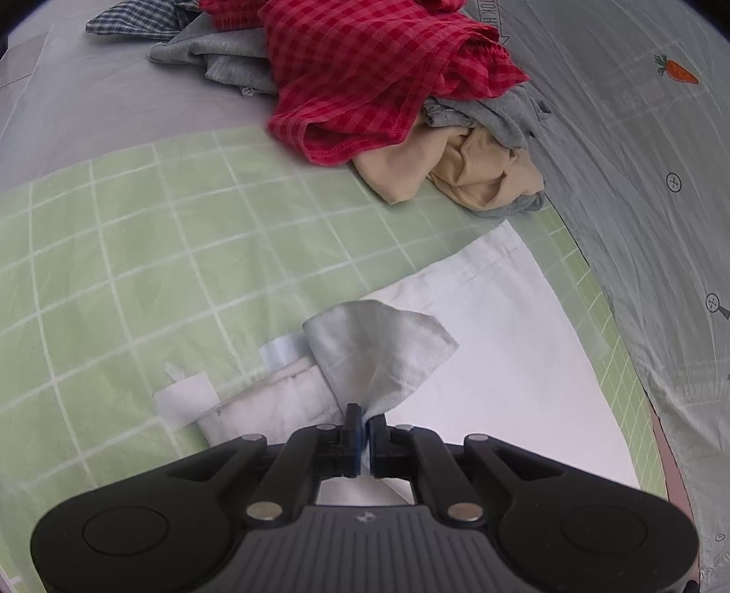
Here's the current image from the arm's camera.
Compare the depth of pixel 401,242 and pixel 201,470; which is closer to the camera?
pixel 201,470
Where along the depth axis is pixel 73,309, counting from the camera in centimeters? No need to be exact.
12
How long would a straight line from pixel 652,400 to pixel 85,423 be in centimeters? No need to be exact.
67
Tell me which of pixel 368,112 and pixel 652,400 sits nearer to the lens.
pixel 368,112
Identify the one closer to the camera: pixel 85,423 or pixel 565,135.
pixel 85,423
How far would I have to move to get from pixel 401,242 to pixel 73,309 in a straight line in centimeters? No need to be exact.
22
